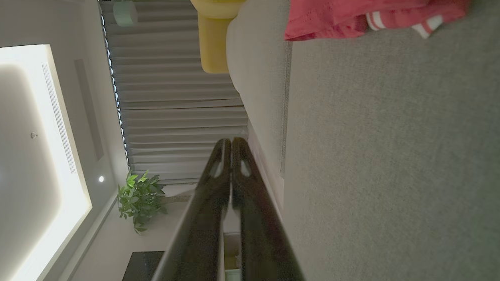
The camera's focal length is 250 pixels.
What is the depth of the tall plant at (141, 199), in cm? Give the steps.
Actual size ~ 76.0 cm
Edge pixels: (138, 175), (145, 229)
Size in the image = sqrt((145 - 138)**2 + (229 - 175)**2) = 54 px
Distance from the camera = focal length * actual size / size in the image = 250 * 76.0 / 54 = 351.9 cm
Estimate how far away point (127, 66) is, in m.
3.604
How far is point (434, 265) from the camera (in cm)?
12.9
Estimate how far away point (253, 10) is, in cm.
84.5
